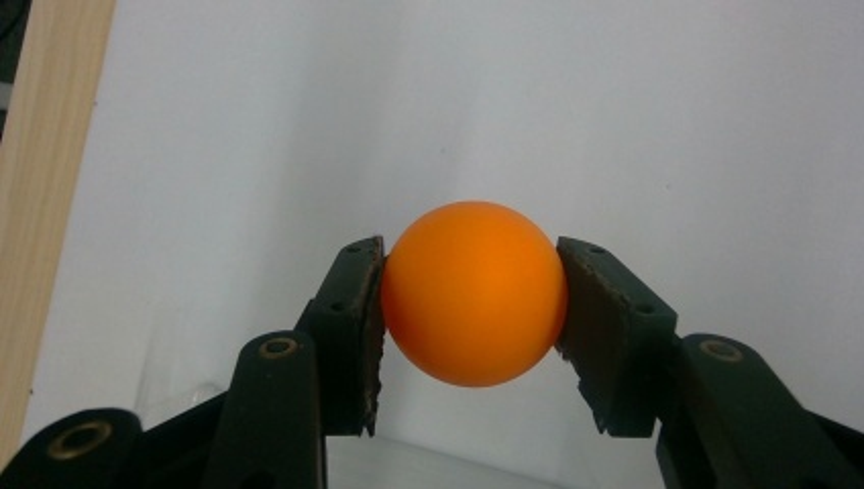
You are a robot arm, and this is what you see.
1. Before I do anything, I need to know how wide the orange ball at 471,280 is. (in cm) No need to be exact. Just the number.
4
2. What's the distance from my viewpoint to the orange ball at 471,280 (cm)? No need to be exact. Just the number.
8
